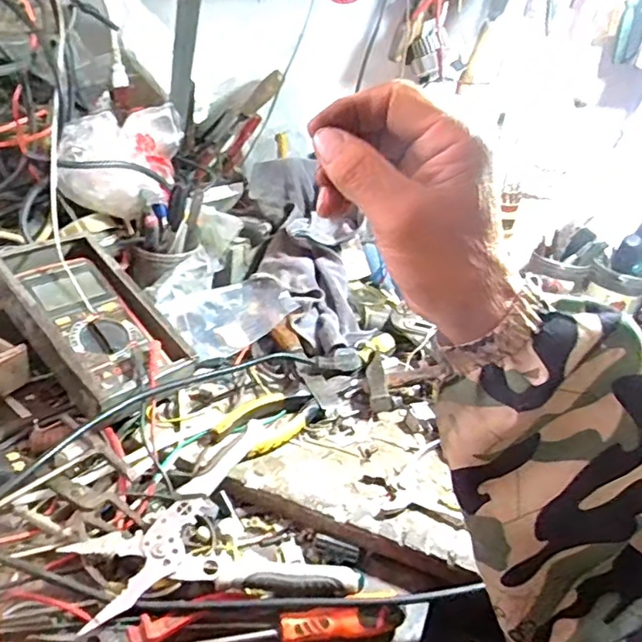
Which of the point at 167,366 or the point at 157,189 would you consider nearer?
the point at 167,366

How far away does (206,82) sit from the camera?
92.4 centimetres

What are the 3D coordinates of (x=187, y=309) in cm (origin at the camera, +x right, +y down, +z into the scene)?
(-15.6, -1.4, 66.4)

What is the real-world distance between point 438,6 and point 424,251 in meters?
0.65

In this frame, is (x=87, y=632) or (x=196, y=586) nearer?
(x=87, y=632)

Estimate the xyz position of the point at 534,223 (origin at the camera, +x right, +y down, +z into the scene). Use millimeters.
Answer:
(314, -142, 834)

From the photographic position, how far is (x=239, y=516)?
1.570 ft

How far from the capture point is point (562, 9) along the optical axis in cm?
72.6

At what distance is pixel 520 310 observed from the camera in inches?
10.51

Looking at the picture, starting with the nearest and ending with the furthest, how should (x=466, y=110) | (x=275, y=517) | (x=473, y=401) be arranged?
(x=473, y=401), (x=275, y=517), (x=466, y=110)

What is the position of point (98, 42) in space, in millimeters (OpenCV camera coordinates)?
(-304, -380, 776)

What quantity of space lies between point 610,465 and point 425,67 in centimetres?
64.0

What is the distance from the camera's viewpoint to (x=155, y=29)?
0.85 metres

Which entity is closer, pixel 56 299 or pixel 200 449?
pixel 200 449

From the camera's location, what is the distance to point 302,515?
472 millimetres

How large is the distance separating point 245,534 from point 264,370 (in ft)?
0.62

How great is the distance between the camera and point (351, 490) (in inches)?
19.34

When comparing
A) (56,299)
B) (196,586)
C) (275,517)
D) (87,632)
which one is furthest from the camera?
(56,299)

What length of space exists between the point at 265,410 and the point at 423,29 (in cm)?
57.8

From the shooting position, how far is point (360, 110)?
0.894 ft

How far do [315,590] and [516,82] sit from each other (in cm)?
68.6

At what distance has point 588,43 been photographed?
0.79m

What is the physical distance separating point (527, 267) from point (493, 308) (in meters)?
0.65
